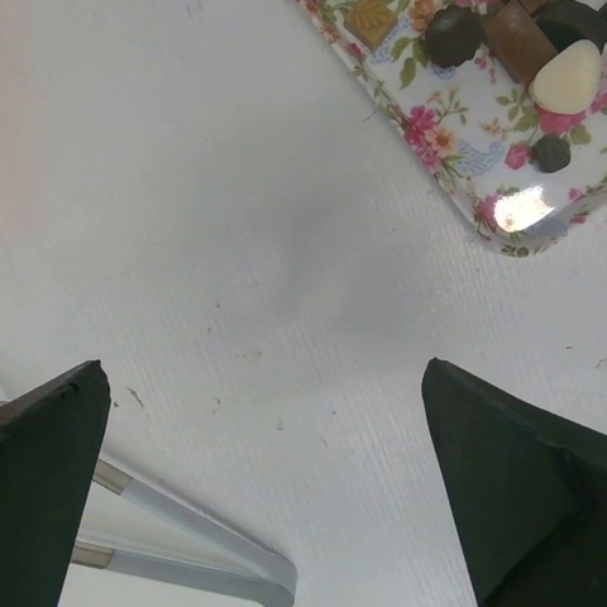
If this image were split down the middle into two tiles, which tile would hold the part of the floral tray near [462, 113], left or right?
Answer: Right
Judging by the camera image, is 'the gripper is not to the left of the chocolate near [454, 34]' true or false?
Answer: False
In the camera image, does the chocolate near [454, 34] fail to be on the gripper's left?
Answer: Yes
